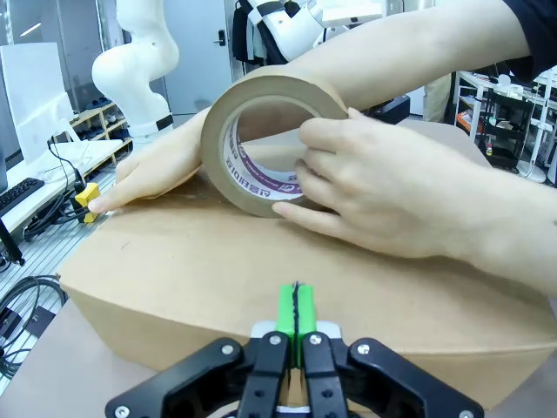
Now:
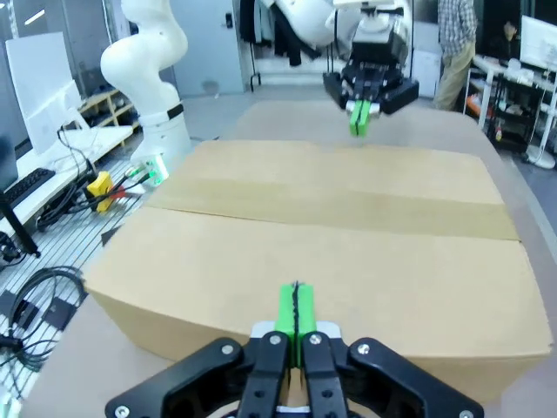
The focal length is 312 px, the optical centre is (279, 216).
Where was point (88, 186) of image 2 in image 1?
[75, 196]
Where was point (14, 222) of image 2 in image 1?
[1, 229]
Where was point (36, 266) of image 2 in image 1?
[21, 275]
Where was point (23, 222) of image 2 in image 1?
[10, 230]
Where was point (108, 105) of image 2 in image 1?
[100, 121]
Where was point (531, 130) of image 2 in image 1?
[521, 145]
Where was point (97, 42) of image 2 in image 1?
[92, 55]
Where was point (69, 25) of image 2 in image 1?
[64, 37]
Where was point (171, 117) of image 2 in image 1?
[159, 129]
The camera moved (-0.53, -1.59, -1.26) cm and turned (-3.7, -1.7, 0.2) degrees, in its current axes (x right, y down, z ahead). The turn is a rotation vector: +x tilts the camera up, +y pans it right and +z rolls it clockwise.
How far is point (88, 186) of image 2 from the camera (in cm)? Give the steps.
In image 1: (75, 196)
Lens distortion: too large to triangulate
Estimated depth ≈ 67.8 cm
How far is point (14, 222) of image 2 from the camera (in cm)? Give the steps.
In image 1: (1, 229)
Lens distortion: too large to triangulate
Estimated depth ≈ 44.2 cm
